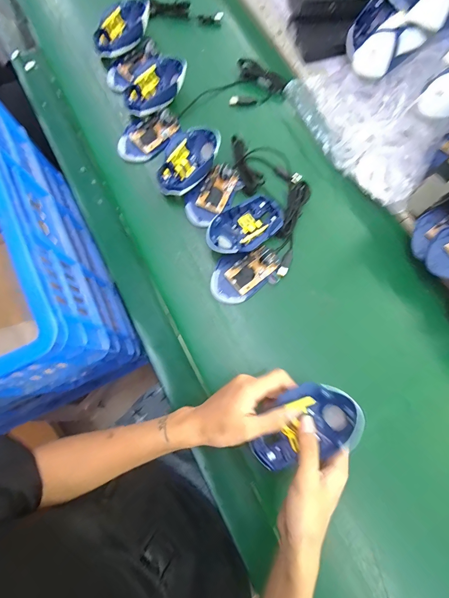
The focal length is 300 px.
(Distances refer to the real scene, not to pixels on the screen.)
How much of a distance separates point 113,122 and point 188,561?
0.680 metres

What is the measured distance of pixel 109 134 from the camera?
51.9 cm

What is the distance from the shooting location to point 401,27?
47.0 centimetres

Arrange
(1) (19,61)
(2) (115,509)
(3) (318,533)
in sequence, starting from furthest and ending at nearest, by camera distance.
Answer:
(1) (19,61), (2) (115,509), (3) (318,533)

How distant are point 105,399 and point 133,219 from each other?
784mm

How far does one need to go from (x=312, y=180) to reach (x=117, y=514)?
58.6cm

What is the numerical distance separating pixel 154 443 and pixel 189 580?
0.196 m

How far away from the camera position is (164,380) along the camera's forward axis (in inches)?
15.97

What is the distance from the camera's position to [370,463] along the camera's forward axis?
730mm

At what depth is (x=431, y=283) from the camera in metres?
0.463

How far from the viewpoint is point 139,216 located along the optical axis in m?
0.492

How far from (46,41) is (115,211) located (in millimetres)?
387

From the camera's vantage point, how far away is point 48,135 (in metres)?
0.509

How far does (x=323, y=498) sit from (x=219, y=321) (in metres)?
0.252

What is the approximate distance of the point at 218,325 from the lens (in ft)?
1.459

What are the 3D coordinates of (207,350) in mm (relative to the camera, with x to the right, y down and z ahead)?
(-25, 75, 432)

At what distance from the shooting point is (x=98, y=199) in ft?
1.609

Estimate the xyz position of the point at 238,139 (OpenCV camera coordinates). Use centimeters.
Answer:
(2.4, -26.5, 50.1)

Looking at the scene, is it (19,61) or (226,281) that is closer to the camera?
(226,281)

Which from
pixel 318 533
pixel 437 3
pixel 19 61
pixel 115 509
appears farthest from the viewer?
pixel 19 61

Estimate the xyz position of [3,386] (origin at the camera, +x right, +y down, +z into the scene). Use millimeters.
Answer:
(-275, 110, 375)

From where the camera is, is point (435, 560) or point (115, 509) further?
point (435, 560)
